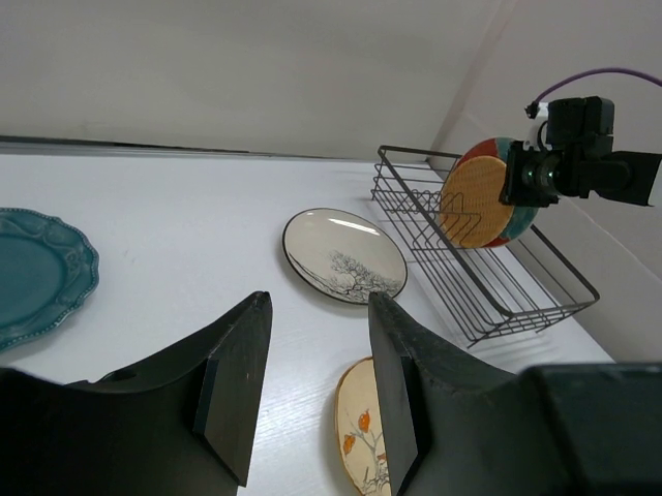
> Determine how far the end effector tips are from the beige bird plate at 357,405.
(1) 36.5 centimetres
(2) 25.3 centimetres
1
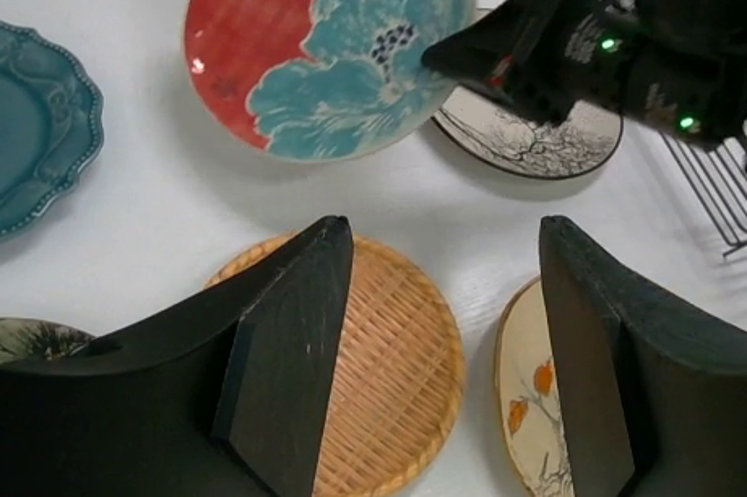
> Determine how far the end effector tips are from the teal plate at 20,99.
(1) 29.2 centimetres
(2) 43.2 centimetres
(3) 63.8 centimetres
2
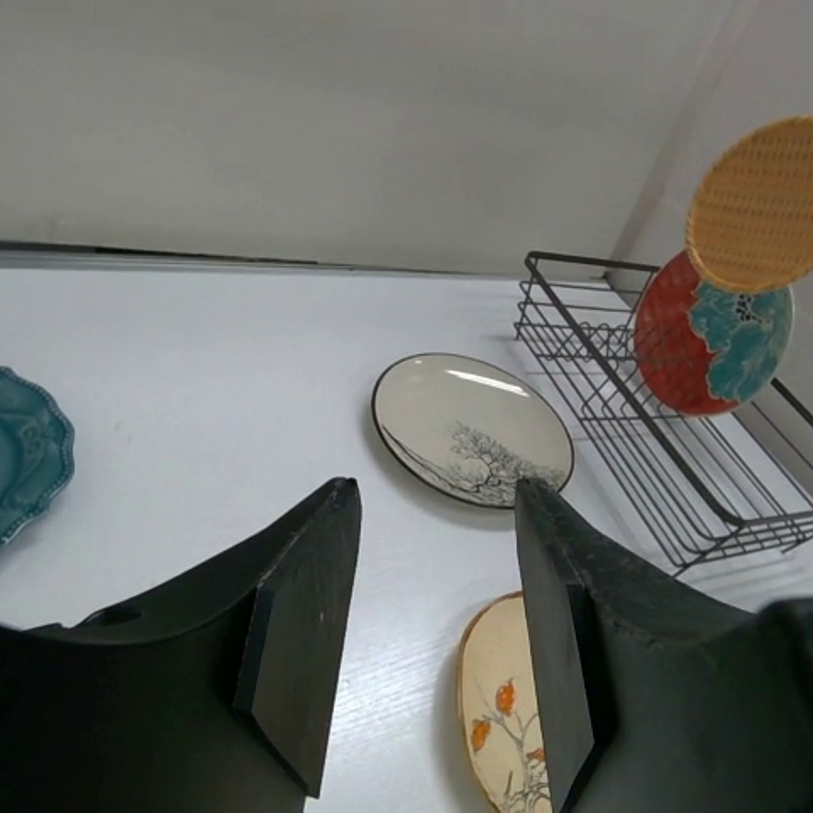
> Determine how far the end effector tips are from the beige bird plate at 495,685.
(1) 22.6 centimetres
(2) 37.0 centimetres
2
